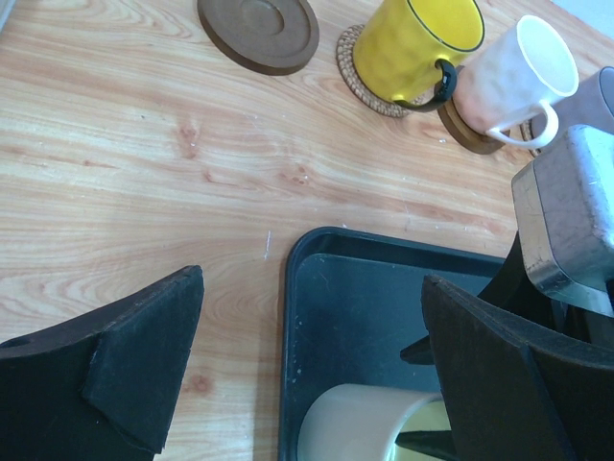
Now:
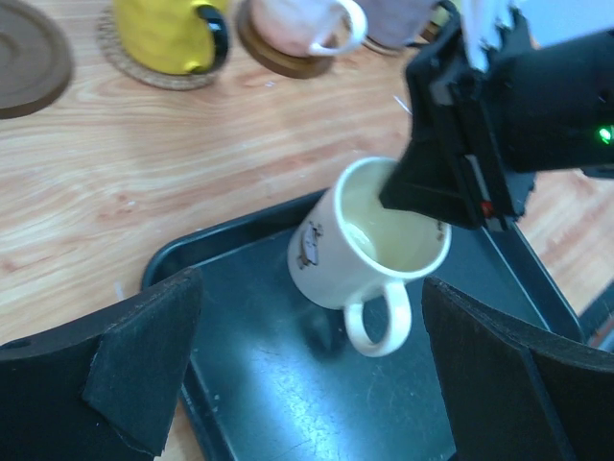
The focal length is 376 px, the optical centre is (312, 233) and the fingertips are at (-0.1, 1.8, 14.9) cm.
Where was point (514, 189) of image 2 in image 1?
out of view
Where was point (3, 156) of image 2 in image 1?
[239, 95]
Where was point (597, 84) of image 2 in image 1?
out of view
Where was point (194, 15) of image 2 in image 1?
[433, 63]
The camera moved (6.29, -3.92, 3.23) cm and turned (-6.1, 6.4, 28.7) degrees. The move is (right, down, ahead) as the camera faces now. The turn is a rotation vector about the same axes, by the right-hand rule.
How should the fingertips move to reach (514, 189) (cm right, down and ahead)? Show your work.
Same point in image 1: out of view, so can't triangulate
Depth by eye ≈ 17.7 cm
Right of the camera = (x − centre x) × depth / focal length = (514 − 312) × 17.7 / 376 = 9.5 cm
Down from the camera = (y − centre y) × depth / focal length = (189 − 233) × 17.7 / 376 = -2.1 cm
From the fingertips = (right, down, depth) − fingertips = (9.5, -2.1, 17.7) − (-0.1, 1.8, 14.9) = (9.6, -3.9, 2.8) cm
Would closing now pinch that exact spot? no
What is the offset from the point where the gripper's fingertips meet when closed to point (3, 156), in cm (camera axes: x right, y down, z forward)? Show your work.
Same point in image 1: (239, 95)
Lens distortion: small
With the camera's turn undone = (239, 95) rotated by (6.1, -6.4, -28.7) degrees = (119, 111)
Disparity in x = 119 − 3 = 116 px
Pixels from centre = 119 − 312 = -193 px
Depth = (focal length × move right − pixels from centre × move ahead) / disparity = (376 × 6.29 − (-193) × 3.23) / 116 = (2365.04 − (-623.39)) / 116 = 2988.43 / 116 = 25.8 cm
Right of the camera ≈ -21.6 cm
Down from the camera ≈ -5.4 cm
From the fingertips = (right, down, depth) − fingertips = (-21.6, -5.4, 25.8) − (-0.1, 1.8, 14.9) = (-21.5, -7.2, 10.9) cm
Would closing now pinch that exact spot? no
